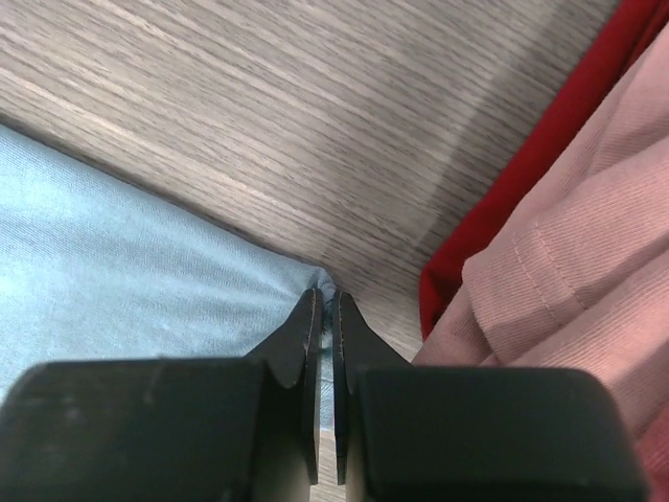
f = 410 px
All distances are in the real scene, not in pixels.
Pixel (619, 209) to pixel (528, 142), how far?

Around 2.3 in

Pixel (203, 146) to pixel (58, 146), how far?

Around 1.9 in

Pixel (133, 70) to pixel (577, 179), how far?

Around 5.1 in

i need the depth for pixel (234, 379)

Around 1.6 in

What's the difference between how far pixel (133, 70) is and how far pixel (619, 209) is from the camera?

Around 1.8 in

